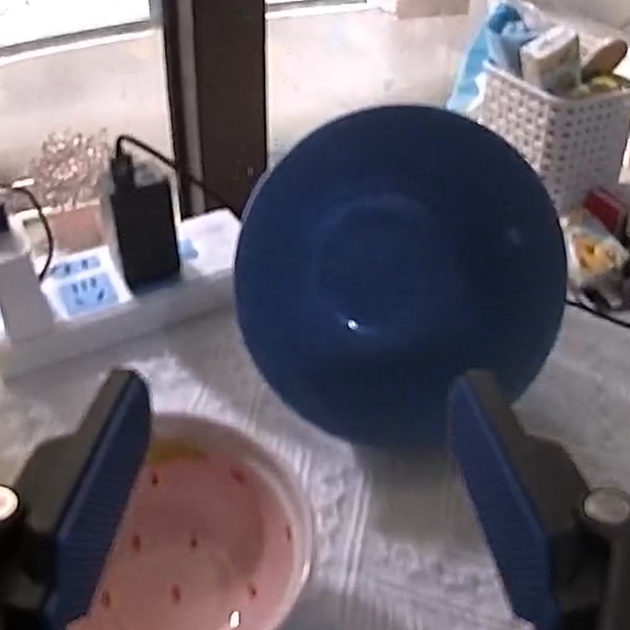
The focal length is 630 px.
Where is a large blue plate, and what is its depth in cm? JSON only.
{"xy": [399, 252], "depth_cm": 34.7}
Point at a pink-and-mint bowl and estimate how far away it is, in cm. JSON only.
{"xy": [205, 576], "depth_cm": 24.0}
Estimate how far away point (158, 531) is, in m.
0.255
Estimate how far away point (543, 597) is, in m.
0.066
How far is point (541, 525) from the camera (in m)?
0.073
